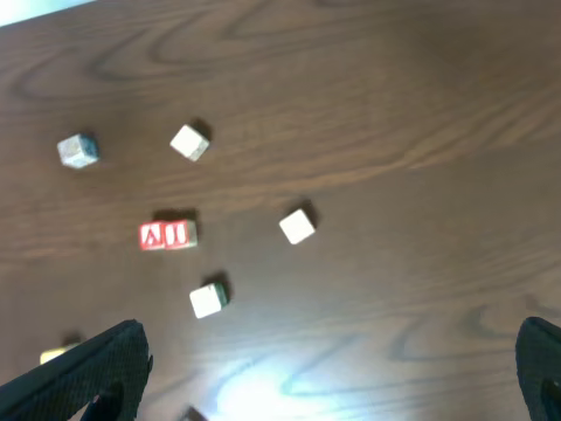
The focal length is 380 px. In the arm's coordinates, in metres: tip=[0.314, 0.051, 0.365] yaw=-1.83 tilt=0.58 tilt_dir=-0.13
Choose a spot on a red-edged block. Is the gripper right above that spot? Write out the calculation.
Red-edged block: at (180, 232)
Spot straight below the gripper: (352, 281)
Error right in the picture ≈ -0.208 m
Error up in the picture ≈ 0.058 m
Picture right, in the arm's axes = (cos(yaw), sin(yaw)) = (cos(-1.83), sin(-1.83)) = (-0.256, -0.967)
Picture up, in the arm's axes = (-sin(yaw), cos(yaw)) = (0.967, -0.256)
Move = error right × picture right + error up × picture up = -0.208 × (-0.256, -0.967) + 0.058 × (0.967, -0.256) = (0.109, 0.186) m
Target = tip + move = (0.314, 0.051) + (0.109, 0.186) = (0.423, 0.237) m
Distance to move = √(0.109² + 0.186²) = 0.216 m
Lined up (within 0.02 m)? 0.216 ≥ 0.02, so no
